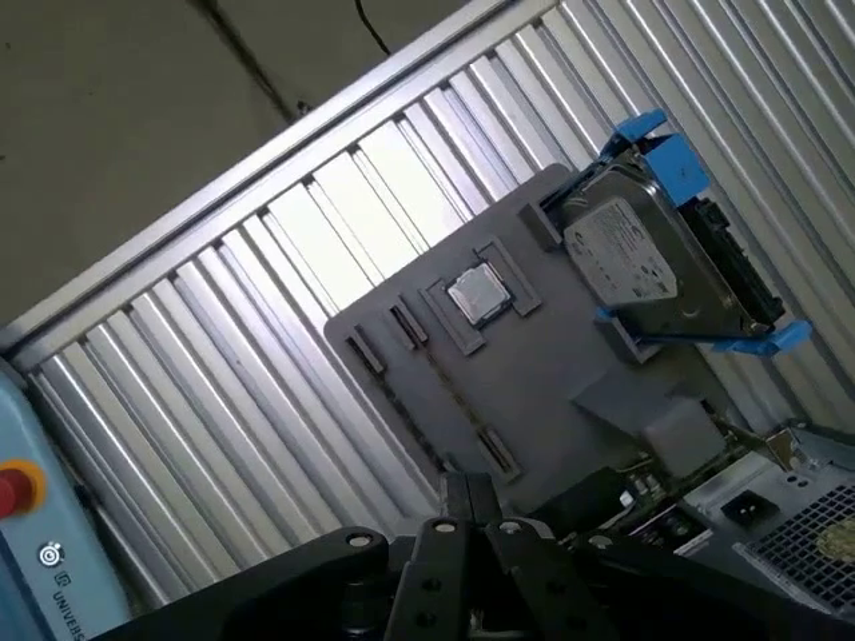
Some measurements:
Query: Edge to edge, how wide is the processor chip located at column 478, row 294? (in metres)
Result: 0.033m, roughly.
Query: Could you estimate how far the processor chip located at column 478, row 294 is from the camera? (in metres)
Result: It's roughly 0.358m from the lens.
